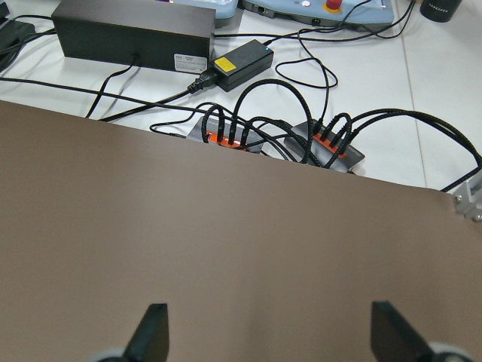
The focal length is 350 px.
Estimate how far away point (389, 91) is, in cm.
58.0
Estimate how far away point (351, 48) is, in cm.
64.0
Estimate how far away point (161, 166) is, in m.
0.35
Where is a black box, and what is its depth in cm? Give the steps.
Position in the image: (169, 37)
Edges: (53, 20), (212, 41)
Size in the image = √((212 − 53)² + (41 − 20)²) = 160 px
True size ≈ 21.7 cm
Distance = focal length × true size / size in the image = 350 × 21.7 / 160 = 47.5 cm
